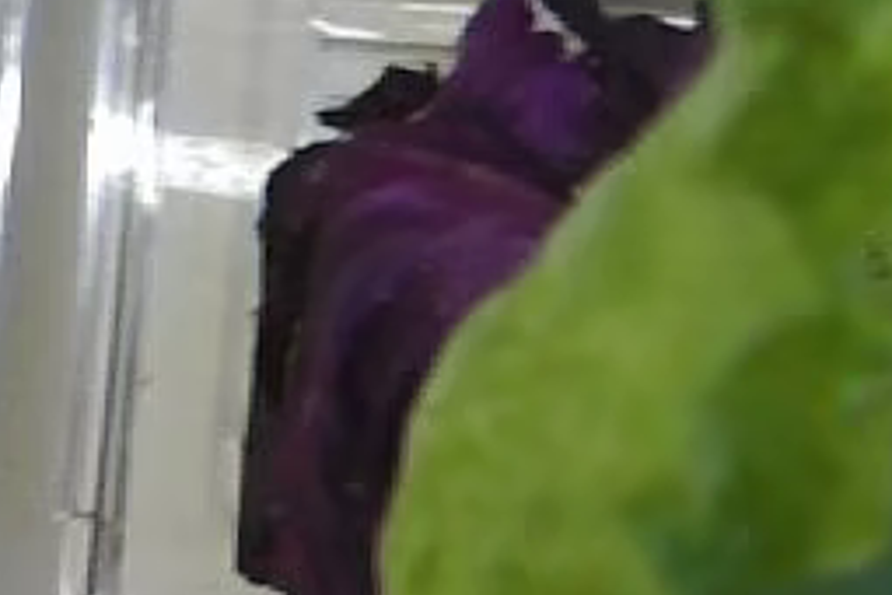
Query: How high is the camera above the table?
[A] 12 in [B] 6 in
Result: [A] 12 in
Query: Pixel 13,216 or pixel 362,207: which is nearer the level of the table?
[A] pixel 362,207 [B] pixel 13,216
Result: [B] pixel 13,216
